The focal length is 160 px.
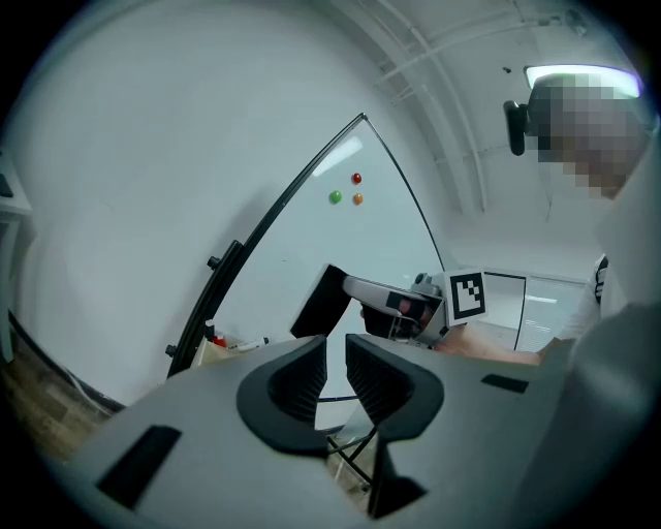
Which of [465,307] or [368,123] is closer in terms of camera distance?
[465,307]

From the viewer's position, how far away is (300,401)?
0.238 feet

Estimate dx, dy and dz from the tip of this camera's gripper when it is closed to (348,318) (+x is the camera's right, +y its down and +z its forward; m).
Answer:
(0.043, 0.114, 0.333)

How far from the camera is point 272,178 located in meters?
0.284

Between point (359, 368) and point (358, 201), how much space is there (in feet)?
1.341

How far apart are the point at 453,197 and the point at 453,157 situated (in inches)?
24.59

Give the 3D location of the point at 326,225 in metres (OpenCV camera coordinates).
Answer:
(-0.011, -0.087, 0.369)

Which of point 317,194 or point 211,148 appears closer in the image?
point 211,148

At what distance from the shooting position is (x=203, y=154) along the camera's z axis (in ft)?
0.677

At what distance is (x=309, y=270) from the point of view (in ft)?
1.156

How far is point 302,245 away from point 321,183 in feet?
0.516

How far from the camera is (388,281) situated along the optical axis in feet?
1.781

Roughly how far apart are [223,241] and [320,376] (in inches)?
10.59

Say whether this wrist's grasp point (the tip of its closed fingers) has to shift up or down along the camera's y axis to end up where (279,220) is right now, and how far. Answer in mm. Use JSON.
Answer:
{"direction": "up", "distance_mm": 137}

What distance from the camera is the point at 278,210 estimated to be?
29.6cm

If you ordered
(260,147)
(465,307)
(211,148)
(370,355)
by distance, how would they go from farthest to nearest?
1. (260,147)
2. (211,148)
3. (465,307)
4. (370,355)

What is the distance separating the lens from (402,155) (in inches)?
46.09

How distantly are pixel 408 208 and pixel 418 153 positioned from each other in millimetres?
1390

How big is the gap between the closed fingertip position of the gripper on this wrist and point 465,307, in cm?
15.1

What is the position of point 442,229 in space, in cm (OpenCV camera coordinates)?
(148.1, -42.9, 180.2)

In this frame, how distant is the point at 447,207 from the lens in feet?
6.295

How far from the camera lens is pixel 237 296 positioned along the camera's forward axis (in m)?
0.265

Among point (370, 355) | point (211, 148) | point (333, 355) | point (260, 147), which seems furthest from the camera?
point (333, 355)

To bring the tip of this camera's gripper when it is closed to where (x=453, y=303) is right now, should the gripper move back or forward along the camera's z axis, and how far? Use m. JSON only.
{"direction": "forward", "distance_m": 0.037}

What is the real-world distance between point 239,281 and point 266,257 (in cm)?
7.0

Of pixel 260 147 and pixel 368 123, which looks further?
pixel 368 123

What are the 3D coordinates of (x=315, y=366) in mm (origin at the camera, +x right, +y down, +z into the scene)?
(-10, 68, 90)
